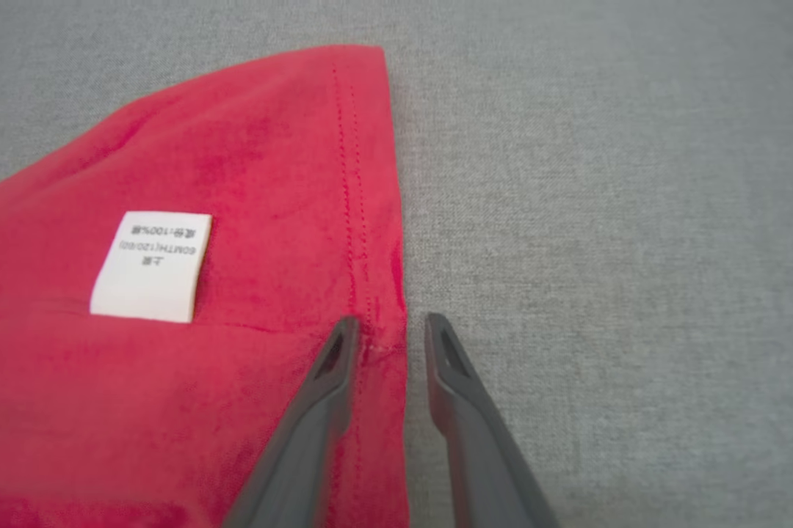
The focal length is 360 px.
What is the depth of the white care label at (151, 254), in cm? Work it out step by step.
Real size ≈ 3.2 cm
Endpoints: (142, 318), (158, 211)
Apparent size = √((158 − 142)² + (318 − 211)²) = 108 px
Distance from the camera = focal length × real size / apparent size = 360 × 3.2 / 108 = 10.7 cm
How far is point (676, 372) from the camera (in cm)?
10.0
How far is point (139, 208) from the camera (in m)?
0.11
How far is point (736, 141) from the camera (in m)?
0.12
